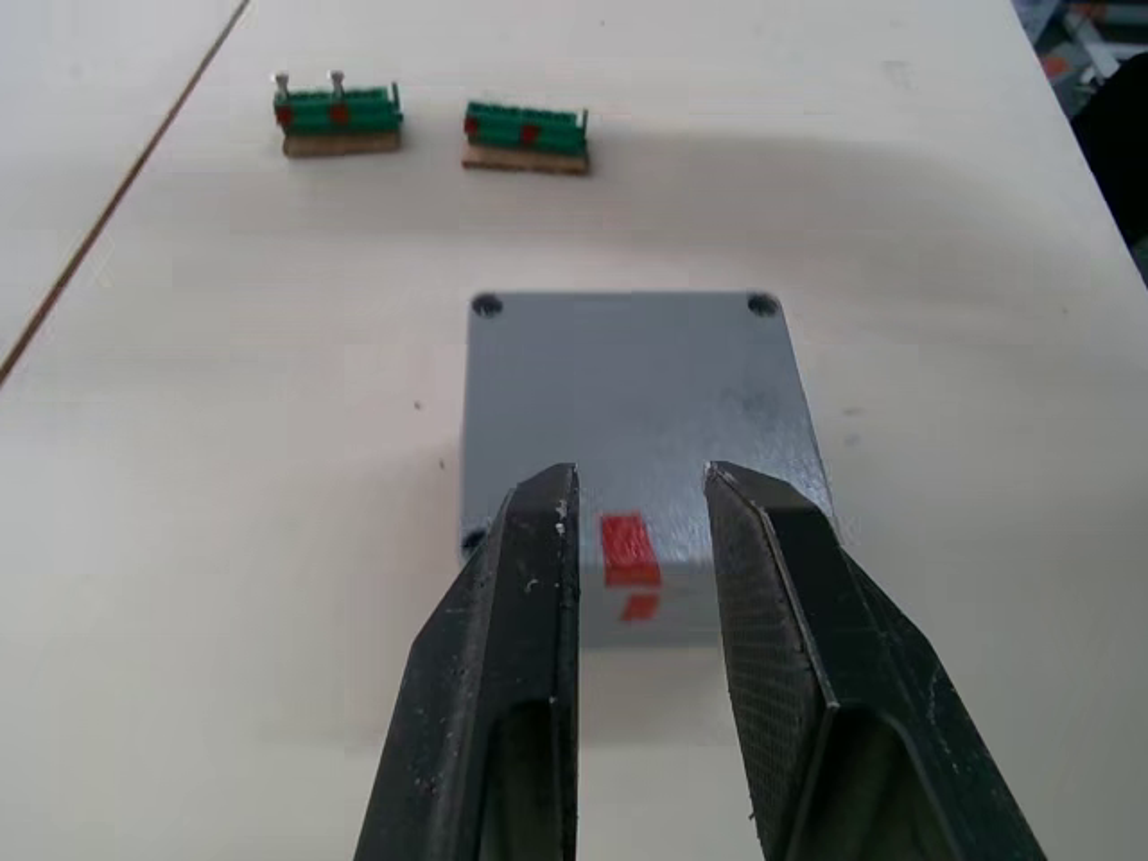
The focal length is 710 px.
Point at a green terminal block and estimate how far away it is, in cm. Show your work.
Pixel: (341, 121)
Edge pixels: (275, 113), (400, 113)
Apparent size = 400 − 275 = 125 px
Actual size ≈ 4.7 cm
Distance = focal length × actual size / apparent size = 710 × 4.7 / 125 = 26.7 cm
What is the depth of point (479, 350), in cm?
16.1
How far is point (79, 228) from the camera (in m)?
0.25
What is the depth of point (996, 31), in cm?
36.6
